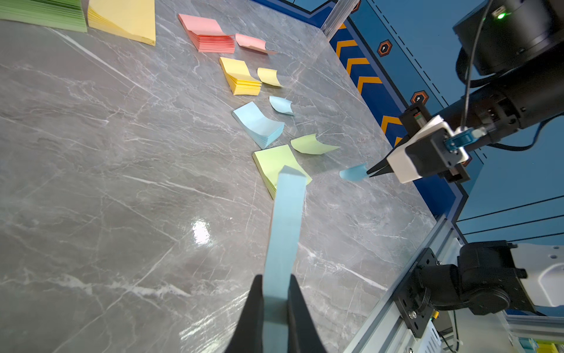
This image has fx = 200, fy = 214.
Q1. In terms of distance from the camera, by what margin does the point at (387,289) exceed the point at (298,254) (cm)? Tell me briefly.
A1. Close to 6.4 centimeters.

Q2. In the actual world, the point at (387,289) is how far from the point at (338,315) (cm)? Answer in a sentence.
A2. The distance is about 13.0 centimeters.

Q3. As seen in the photo, which lies farther from the camera: the point at (338,315) or the point at (317,177)? Answer in a sentence.
A3. That's the point at (317,177).

Q4. Is distance camera to the point at (433,219) smaller than 30 centimeters? (yes/no)
A4. No.

Q5. Determine whether the point at (233,161) is located at a distance greater than 20 centimeters from the camera. (yes/no)
A5. Yes.

Q6. Along the viewing direction, how far away is the point at (198,22) (cm)? Tell me briefly.
A6. Somewhere near 37.0 centimeters.

Q7. Please determine how far apart the point at (433,219) and the point at (298,254) are. (in cm) Answer in a sentence.
A7. I get 49.9 centimeters.

